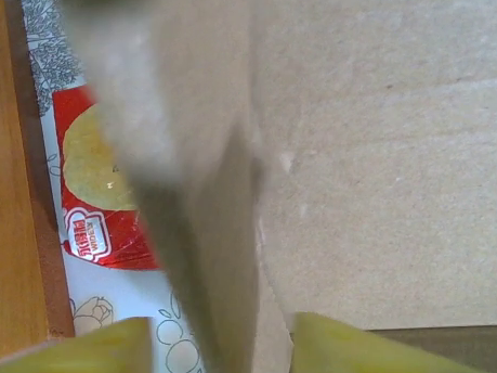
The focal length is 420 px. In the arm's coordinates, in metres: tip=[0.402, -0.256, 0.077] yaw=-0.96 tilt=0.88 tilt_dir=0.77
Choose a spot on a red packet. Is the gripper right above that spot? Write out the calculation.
Red packet: pixel (100, 214)
Where the gripper would land: (248, 343)
Error right in the image ≈ -0.051 m
Error up in the image ≈ 0.044 m
Image right, in the arm's axes = (cos(yaw), sin(yaw)) = (cos(-0.96), sin(-0.96)) = (0.574, -0.819)
Image up, in the arm's axes = (-sin(yaw), cos(yaw)) = (0.819, 0.574)
Move = error right × image right + error up × image up = -0.051 × (0.574, -0.819) + 0.044 × (0.819, 0.574) = (0.007, 0.067) m
Goal = tip + move = (0.402, -0.256) + (0.007, 0.067) = (0.409, -0.189) m
Distance to move = √(0.007² + 0.067²) = 0.067 m
Lined up (within 0.02 m)? 0.067 ≥ 0.02, so no
